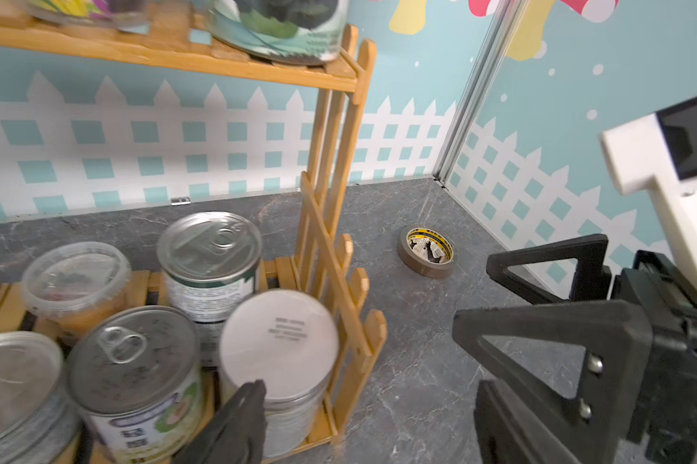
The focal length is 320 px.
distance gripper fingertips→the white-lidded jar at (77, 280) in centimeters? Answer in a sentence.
That's about 30 cm.
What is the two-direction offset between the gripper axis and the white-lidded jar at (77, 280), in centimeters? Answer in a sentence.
Shift 25 cm left and 8 cm down.
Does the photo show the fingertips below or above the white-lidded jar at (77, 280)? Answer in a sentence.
The fingertips appear below the white-lidded jar at (77, 280) in the photo.
